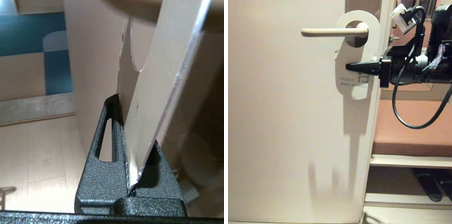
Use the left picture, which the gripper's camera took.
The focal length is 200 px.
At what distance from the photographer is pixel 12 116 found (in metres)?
1.409

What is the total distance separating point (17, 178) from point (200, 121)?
118.0cm

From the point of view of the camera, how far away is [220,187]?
118 mm

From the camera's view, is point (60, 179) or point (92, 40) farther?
point (60, 179)

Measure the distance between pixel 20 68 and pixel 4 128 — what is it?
75.3cm

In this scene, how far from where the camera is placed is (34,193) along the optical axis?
102.5 centimetres

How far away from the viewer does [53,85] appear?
1.676m

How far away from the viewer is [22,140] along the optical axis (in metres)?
1.263

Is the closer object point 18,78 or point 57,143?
point 57,143

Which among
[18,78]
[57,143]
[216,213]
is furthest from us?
[18,78]

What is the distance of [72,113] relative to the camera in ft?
4.605

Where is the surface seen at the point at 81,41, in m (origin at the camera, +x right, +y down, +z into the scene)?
(-0.089, -0.202, 0.580)

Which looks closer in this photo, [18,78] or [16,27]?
[18,78]

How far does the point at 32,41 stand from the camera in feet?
7.478

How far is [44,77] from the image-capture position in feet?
5.774

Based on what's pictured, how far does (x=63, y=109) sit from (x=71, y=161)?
0.442 meters

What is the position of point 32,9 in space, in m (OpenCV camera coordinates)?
(-1.208, -1.548, 2.976)

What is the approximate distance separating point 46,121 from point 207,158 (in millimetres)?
1353

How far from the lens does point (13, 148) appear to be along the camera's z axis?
4.016 feet

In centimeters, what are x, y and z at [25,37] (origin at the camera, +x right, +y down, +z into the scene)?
(-103.7, -89.1, 235.0)

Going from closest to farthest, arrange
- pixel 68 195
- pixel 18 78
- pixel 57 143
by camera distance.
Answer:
1. pixel 68 195
2. pixel 57 143
3. pixel 18 78

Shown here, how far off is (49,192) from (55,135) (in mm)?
378
